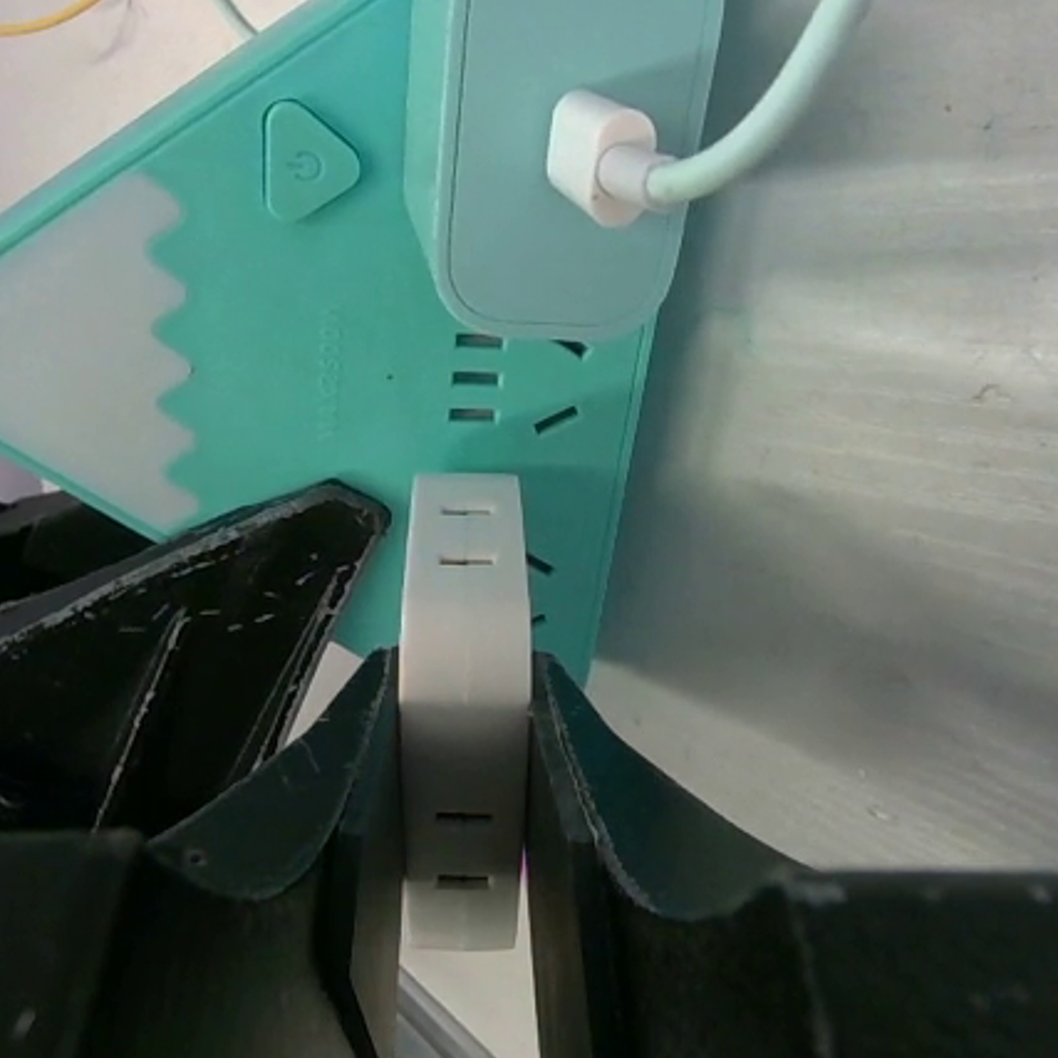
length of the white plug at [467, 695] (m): 0.070
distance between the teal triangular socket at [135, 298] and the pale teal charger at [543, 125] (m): 0.065
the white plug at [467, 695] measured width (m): 0.016
